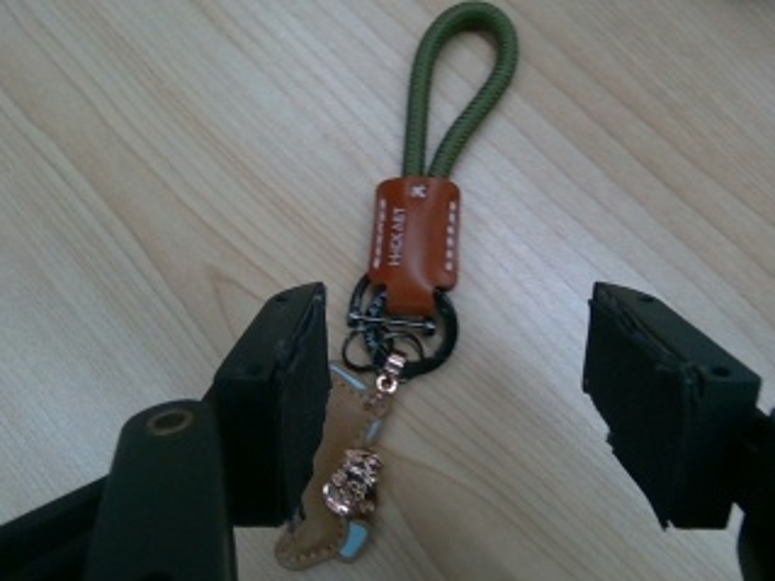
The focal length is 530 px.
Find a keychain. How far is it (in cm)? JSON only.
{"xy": [404, 322], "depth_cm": 15.0}
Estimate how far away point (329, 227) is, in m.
0.166
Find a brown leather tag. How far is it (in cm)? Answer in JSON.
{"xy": [414, 249], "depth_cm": 14.9}
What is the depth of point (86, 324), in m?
0.164
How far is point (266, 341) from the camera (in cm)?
7.9
